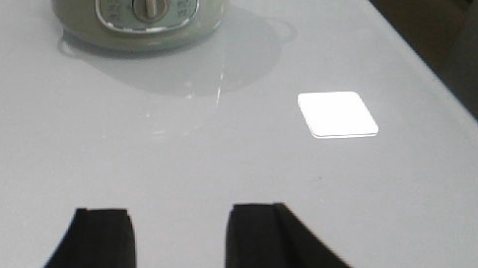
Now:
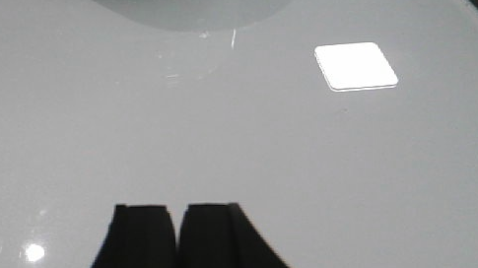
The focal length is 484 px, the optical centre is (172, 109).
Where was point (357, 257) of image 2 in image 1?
out of view
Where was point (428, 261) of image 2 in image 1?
out of view
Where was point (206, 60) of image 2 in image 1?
[191, 125]
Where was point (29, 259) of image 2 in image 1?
out of view
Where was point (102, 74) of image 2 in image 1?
[93, 136]
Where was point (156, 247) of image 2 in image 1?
on the gripper
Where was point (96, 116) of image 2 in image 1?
[85, 178]
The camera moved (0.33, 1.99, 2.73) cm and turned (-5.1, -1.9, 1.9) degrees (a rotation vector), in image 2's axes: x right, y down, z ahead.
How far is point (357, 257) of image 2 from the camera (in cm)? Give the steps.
In image 1: out of view, so can't triangulate
Estimated depth ≈ 32.6 cm
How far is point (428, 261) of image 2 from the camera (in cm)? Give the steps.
In image 1: out of view, so can't triangulate
Estimated depth ≈ 32.4 cm
